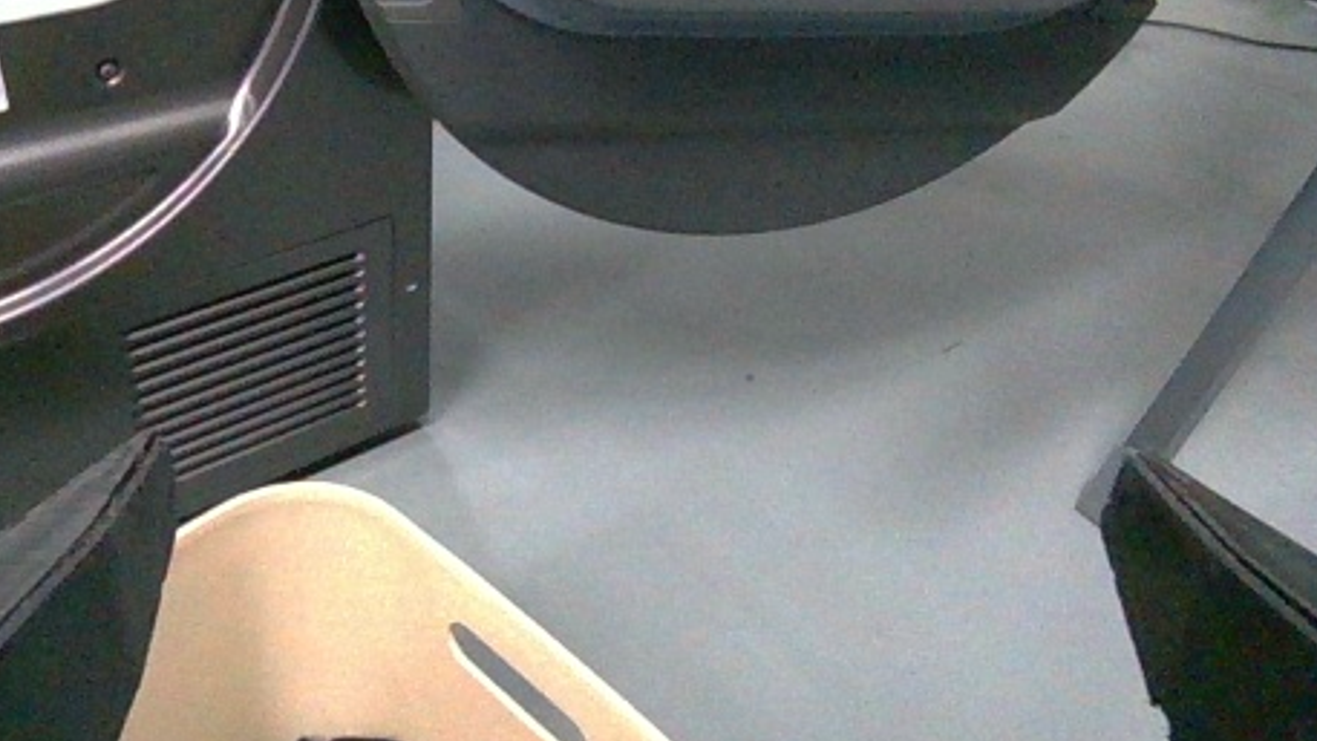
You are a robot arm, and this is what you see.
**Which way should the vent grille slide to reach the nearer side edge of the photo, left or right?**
left

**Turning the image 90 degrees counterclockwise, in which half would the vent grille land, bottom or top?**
bottom

